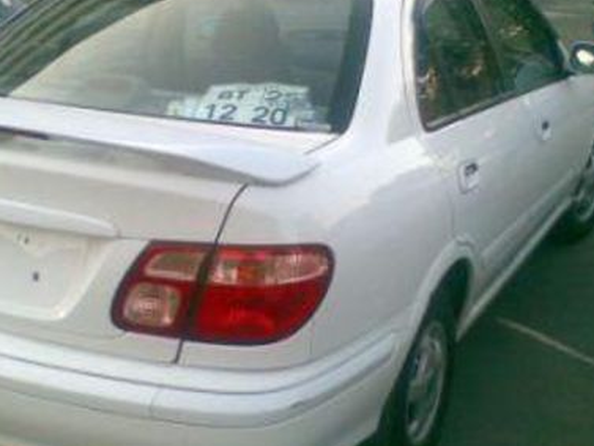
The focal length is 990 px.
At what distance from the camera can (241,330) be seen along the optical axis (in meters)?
2.29

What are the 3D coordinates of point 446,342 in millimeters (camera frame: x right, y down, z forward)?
(496, 397, 3271)

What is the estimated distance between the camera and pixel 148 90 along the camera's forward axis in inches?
120

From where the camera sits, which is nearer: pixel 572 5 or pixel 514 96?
pixel 514 96

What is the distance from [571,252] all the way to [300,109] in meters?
2.92

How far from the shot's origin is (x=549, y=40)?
4.65 m

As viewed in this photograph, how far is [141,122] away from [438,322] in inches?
46.3

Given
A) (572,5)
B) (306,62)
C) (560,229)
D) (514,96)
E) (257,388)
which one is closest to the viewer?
(257,388)

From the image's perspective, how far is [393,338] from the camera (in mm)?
2716

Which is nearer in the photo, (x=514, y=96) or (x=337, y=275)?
(x=337, y=275)

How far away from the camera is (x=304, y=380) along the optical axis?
2364mm

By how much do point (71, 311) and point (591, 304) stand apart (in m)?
3.01

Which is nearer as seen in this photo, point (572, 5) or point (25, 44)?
point (25, 44)

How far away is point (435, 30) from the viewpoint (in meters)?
3.35

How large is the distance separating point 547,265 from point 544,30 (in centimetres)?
124

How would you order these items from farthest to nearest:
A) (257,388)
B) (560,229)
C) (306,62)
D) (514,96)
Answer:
(560,229)
(514,96)
(306,62)
(257,388)

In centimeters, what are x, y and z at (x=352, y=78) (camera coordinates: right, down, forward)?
(16, -42, 290)

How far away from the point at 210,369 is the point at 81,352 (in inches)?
12.8

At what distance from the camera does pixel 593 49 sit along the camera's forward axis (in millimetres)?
4705

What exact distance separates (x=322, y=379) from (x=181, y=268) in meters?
0.45

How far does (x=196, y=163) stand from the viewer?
2.25 meters

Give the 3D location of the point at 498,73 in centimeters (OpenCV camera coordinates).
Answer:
(77, -57, 381)

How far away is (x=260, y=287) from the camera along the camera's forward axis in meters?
2.28
